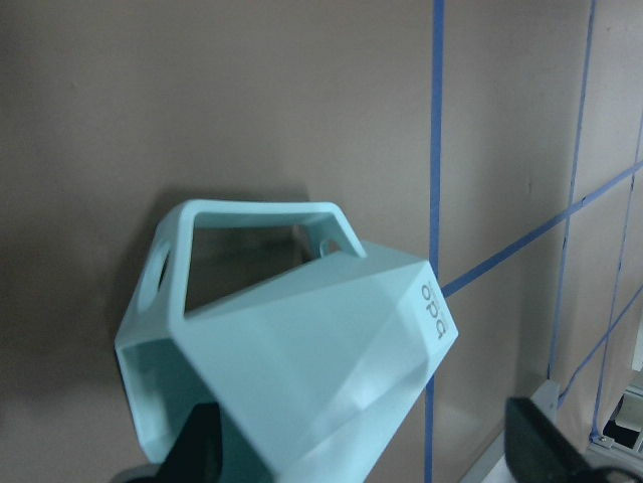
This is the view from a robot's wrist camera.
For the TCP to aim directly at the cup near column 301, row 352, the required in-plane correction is 0.7 inches to the left and 1.2 inches up.
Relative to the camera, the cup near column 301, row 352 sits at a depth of 5.2 inches.
